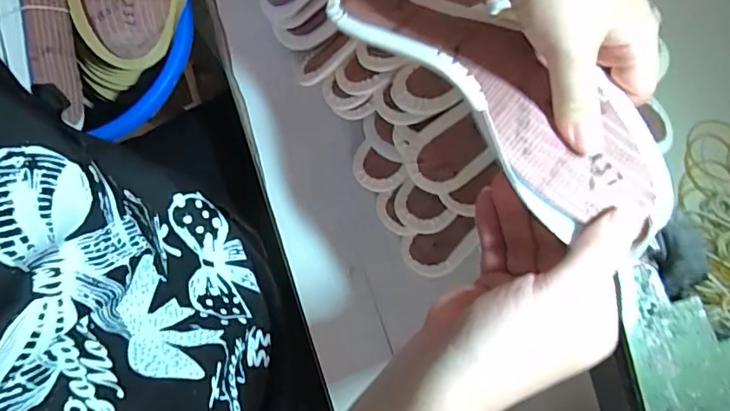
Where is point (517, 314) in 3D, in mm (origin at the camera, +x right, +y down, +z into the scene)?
(71, 50, 237)

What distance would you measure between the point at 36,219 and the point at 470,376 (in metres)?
0.202

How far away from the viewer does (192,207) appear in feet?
1.232

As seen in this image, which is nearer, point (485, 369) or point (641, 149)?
point (485, 369)

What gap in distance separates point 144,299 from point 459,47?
23.4 cm

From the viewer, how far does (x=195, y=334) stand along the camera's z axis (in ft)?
1.008

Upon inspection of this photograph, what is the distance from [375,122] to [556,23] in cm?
23.7

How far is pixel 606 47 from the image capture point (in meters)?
0.259

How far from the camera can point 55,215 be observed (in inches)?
8.48

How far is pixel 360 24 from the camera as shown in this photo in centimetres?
32.0

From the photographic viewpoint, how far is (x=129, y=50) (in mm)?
461

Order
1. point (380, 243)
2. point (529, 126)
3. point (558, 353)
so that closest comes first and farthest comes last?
1. point (558, 353)
2. point (529, 126)
3. point (380, 243)

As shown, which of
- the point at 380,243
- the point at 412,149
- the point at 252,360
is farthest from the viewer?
the point at 380,243

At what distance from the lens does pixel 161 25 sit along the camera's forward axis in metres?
0.471

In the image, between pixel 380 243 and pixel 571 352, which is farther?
pixel 380 243

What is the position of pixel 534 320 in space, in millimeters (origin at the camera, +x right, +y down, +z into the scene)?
(78, 53, 238)

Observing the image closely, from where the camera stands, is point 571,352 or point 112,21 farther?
point 112,21

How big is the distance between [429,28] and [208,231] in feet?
0.713

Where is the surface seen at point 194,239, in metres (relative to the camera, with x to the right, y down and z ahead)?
(-0.128, 0.025, 0.375)

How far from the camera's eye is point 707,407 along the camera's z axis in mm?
258

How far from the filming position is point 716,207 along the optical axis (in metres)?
0.449

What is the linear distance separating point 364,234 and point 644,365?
0.248 meters

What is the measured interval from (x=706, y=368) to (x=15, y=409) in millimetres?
313
